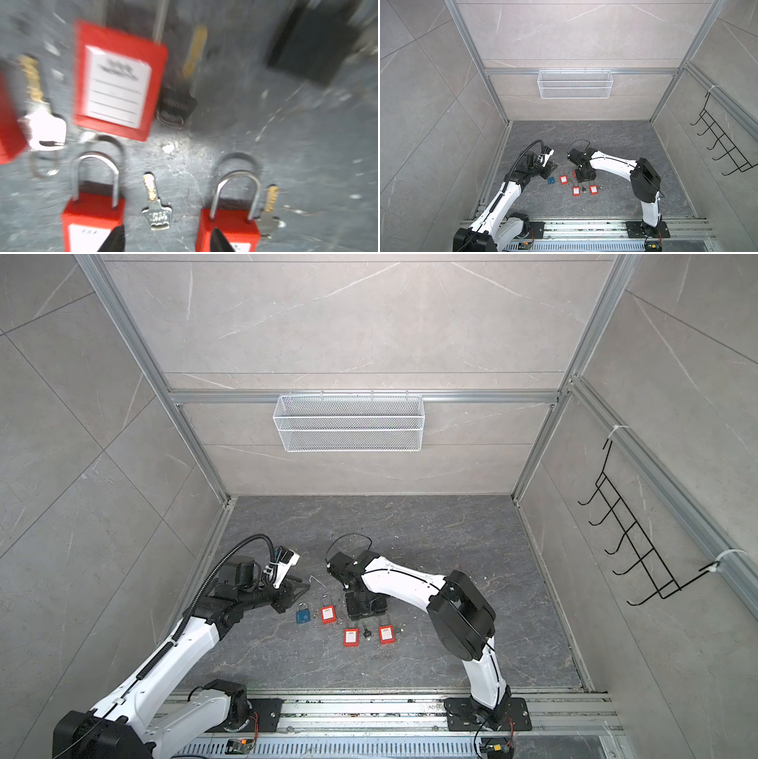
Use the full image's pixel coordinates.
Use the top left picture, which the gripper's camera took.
**Question:** how much further forward from fingertips to the silver key at (155, 212)
**Answer:** 4.1 centimeters.

